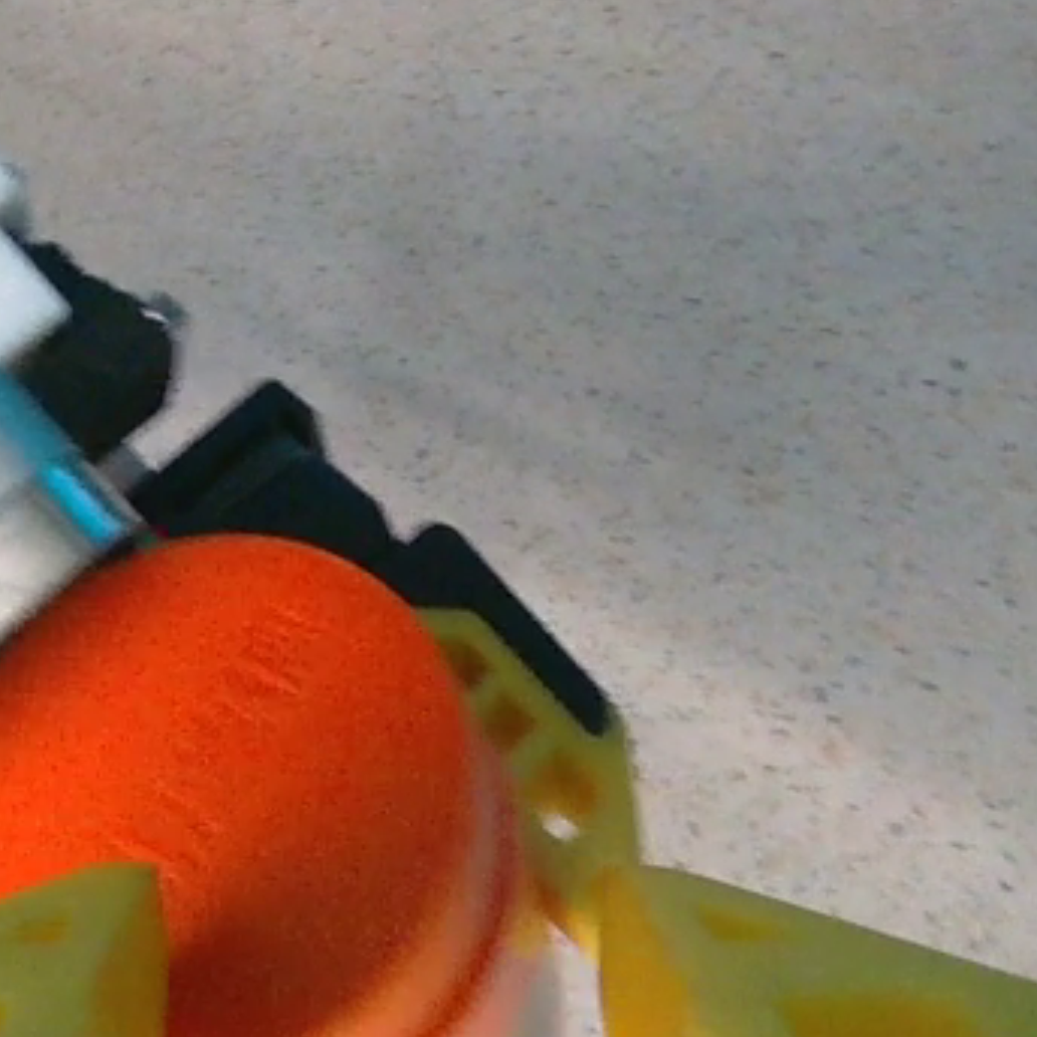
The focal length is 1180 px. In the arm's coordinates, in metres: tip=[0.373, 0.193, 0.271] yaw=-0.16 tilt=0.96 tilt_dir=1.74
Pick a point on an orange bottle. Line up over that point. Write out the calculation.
Orange bottle: pixel (230, 715)
Where the gripper would land: (383, 926)
Offset right in the image ≈ -0.013 m
Offset up in the image ≈ 0.017 m
Image right, in the arm's axes = (cos(yaw), sin(yaw)) = (cos(-0.16), sin(-0.16)) = (0.987, -0.159)
Image up, in the arm's axes = (-sin(yaw), cos(yaw)) = (0.159, 0.987)
Move = offset right × image right + offset up × image up = -0.013 × (0.987, -0.159) + 0.017 × (0.159, 0.987) = (-0.010, 0.019) m
Target = tip + move = (0.373, 0.193) + (-0.010, 0.019) = (0.363, 0.212) m
Length of the move = √((-0.010)² + 0.019²) = 0.021 m
Lined up before moving (within 0.02 m)? 0.021 ≥ 0.02, so no
